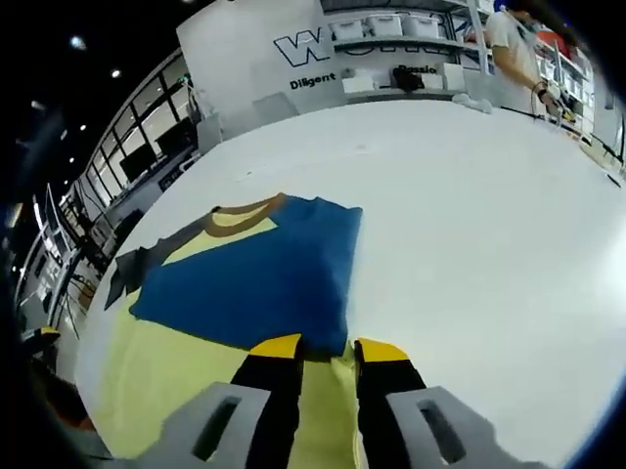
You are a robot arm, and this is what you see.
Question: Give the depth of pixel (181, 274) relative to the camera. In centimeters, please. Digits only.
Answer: 20.4

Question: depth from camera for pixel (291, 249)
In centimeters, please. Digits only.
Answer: 18.9

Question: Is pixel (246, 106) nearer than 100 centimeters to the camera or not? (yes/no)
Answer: no

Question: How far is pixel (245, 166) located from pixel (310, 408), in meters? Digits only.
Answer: 0.487

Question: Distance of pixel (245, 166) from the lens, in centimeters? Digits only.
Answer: 44.4

